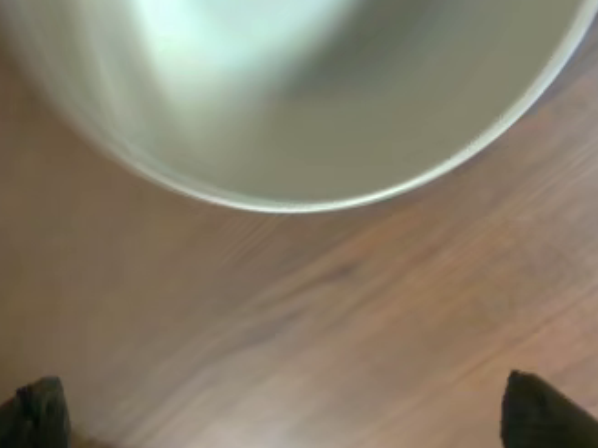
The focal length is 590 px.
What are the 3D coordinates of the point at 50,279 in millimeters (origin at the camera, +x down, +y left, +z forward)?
(28, 126, 294)

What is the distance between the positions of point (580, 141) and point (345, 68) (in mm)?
94

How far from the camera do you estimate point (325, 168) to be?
19.8 centimetres

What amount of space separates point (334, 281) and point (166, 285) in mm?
81

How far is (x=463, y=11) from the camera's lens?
0.707ft

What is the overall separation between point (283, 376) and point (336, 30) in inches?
6.63

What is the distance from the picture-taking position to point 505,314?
266 millimetres

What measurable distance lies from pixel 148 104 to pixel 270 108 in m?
0.049

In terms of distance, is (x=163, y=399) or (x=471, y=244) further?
(x=163, y=399)

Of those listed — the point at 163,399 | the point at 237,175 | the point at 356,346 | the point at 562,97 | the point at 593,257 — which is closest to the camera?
the point at 237,175

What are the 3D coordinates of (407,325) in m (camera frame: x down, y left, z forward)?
(0.046, -0.049, 0.276)

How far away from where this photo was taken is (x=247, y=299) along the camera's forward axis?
0.282 metres

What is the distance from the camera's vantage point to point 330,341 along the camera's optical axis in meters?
0.285

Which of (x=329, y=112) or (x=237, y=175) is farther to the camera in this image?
(x=329, y=112)

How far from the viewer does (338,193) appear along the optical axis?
0.183 metres

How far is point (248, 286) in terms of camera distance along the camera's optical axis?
279 millimetres

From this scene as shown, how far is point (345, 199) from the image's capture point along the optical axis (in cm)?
18.0

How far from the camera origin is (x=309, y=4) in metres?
0.221

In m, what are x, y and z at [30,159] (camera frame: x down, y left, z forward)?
(-0.030, 0.125, 0.267)

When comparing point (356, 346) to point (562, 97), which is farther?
point (356, 346)

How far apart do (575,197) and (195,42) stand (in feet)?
0.535

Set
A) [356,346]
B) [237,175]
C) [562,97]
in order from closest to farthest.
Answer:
[237,175] → [562,97] → [356,346]

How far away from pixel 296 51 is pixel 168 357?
168 millimetres
